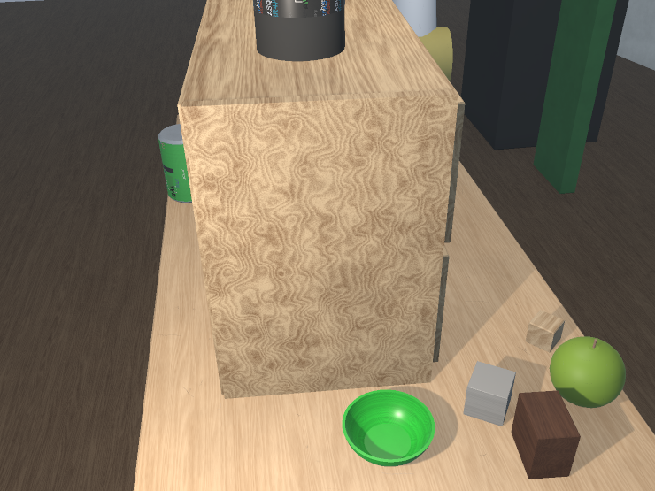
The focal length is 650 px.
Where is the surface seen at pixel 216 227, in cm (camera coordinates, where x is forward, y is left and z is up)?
(58.7, 10.0, 1.6)

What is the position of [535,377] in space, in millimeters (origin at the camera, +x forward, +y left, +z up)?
(723, -231, -147)

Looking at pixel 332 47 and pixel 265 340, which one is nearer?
pixel 332 47

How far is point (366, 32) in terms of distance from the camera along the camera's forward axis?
694 millimetres

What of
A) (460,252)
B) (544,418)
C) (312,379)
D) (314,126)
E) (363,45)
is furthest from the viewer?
(460,252)

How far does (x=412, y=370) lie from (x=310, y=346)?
11.8cm

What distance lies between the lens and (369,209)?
0.59 metres

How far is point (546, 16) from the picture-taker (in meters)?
2.33

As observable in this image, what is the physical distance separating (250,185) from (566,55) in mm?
1891

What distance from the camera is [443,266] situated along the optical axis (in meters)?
0.66

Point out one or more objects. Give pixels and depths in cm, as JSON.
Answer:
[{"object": "block", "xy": [544, 434], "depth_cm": 58.4}, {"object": "bowl", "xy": [388, 427], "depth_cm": 66.3}]

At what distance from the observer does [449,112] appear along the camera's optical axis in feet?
1.79

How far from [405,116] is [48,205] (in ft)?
6.67

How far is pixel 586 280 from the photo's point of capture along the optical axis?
1.87 metres

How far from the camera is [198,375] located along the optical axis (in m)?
0.74

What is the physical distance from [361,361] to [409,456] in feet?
0.36

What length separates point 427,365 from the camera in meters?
0.70

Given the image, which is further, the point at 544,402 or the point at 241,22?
the point at 241,22
